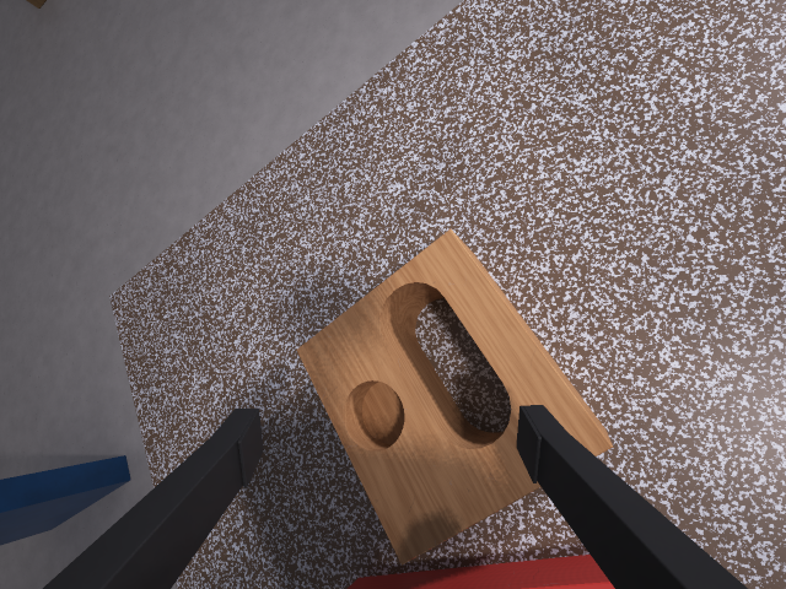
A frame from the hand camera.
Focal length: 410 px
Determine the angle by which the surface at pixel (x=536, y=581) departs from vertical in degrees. 0
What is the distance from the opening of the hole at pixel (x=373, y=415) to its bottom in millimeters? 20
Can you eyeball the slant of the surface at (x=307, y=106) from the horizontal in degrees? 0
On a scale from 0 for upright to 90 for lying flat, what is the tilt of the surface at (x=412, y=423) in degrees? 90
